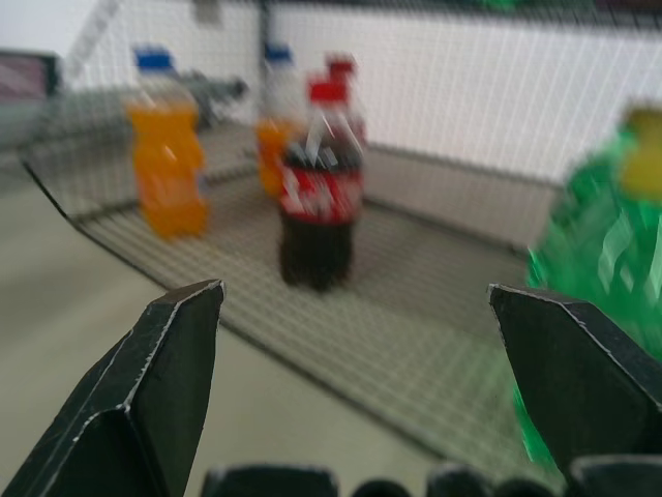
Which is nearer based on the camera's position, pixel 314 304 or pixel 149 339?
pixel 149 339

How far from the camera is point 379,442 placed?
204 millimetres

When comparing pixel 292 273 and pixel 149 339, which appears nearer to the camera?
pixel 149 339

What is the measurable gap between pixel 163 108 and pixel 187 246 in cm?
11.6

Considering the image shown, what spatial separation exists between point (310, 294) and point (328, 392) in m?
0.09

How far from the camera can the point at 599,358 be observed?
6.6cm

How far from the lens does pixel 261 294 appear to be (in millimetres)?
301

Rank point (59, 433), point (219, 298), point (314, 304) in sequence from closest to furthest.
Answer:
point (59, 433) → point (219, 298) → point (314, 304)

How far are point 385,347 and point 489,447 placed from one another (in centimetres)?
8.2

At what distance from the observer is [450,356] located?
260mm

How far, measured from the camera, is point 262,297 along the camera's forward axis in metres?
0.30

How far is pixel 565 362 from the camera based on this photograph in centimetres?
7.4

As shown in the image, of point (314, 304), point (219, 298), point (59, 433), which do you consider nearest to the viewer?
point (59, 433)

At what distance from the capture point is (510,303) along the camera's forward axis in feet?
0.31

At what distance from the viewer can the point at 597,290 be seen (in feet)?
0.52

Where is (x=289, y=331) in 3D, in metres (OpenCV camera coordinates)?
(-0.024, 0.055, 0.269)

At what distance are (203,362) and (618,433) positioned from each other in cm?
7.4

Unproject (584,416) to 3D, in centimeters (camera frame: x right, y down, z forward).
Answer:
(4.5, 2.9, 6.9)

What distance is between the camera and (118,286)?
29.8 cm

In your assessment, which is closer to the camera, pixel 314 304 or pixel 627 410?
pixel 627 410

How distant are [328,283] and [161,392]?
255mm

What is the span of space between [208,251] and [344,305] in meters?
0.13

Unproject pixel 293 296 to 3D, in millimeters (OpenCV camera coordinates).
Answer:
(-24, 36, 302)
